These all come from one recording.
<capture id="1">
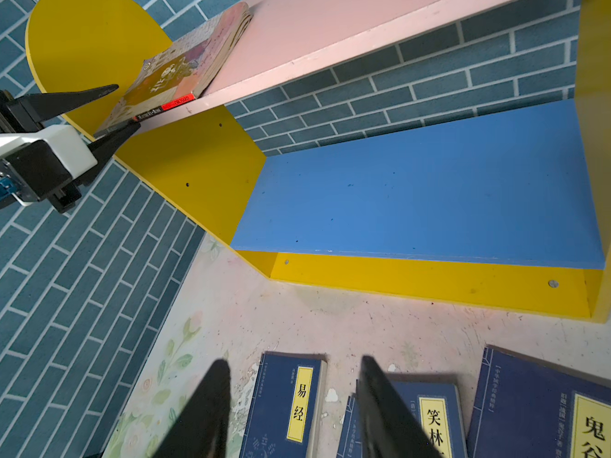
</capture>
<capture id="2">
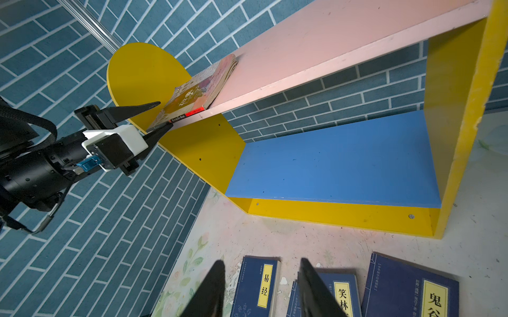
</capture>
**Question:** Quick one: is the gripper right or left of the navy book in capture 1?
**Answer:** Left.

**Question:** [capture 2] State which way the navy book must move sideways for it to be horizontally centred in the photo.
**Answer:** Left.

